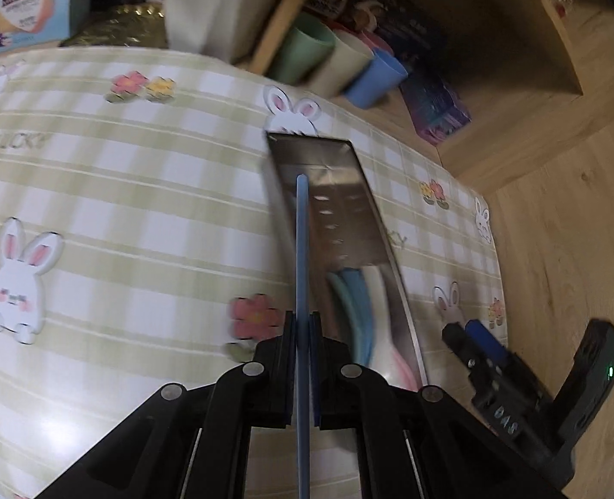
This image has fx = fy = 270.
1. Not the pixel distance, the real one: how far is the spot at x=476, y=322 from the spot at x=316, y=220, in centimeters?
19.0cm
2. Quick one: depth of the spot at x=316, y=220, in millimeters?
256mm
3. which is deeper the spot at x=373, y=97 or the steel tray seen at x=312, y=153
The spot at x=373, y=97
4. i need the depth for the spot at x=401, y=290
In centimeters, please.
22.2cm
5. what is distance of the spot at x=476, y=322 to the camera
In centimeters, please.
21.3cm
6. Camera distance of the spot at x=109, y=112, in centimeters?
18.3cm
